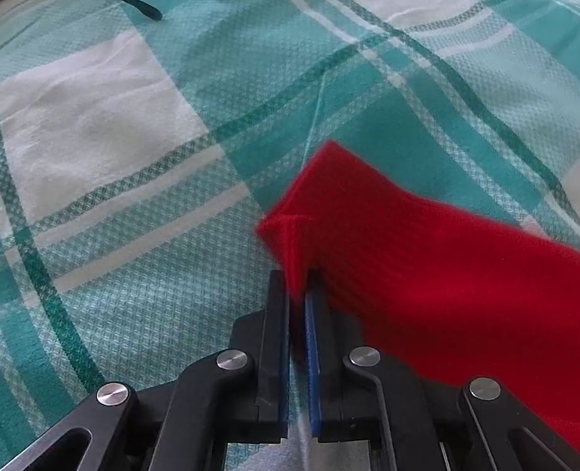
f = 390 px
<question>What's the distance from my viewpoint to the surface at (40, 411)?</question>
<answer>approximately 8.7 cm</answer>
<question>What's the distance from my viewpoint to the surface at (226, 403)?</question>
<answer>approximately 7.0 cm</answer>
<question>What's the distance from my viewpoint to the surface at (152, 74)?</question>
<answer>approximately 13.9 cm</answer>
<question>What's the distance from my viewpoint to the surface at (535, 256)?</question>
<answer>approximately 10.8 cm</answer>
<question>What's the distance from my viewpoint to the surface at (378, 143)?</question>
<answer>approximately 13.1 cm</answer>
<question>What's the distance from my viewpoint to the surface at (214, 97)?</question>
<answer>approximately 13.6 cm</answer>
